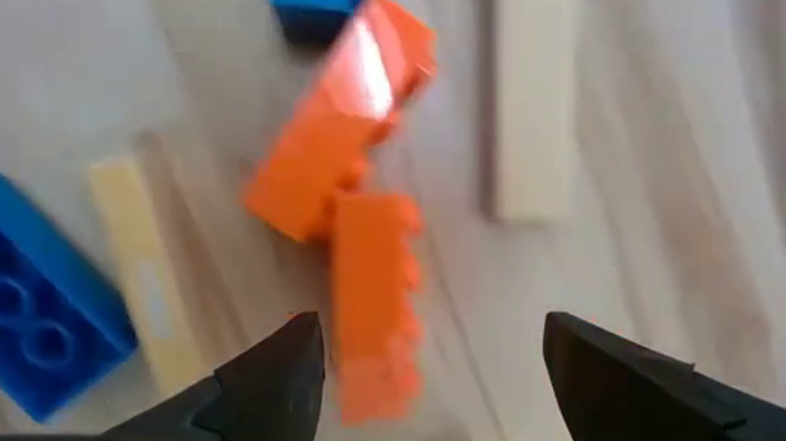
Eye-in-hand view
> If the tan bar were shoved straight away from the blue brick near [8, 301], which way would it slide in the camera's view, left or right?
right
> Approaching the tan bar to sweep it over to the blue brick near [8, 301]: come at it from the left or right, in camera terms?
right
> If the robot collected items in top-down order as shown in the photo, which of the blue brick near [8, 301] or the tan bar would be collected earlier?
the tan bar
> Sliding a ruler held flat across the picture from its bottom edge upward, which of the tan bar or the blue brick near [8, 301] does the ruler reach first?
the blue brick
